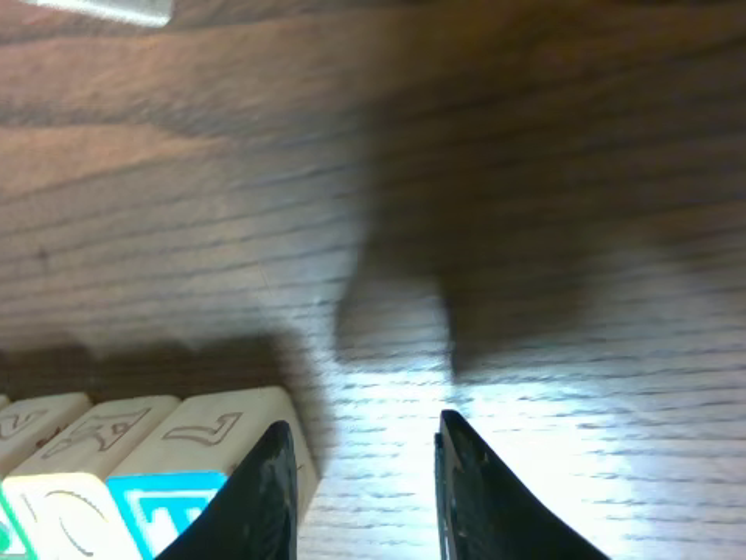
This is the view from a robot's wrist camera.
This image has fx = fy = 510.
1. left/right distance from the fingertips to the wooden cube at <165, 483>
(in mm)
It comes to 36mm left.
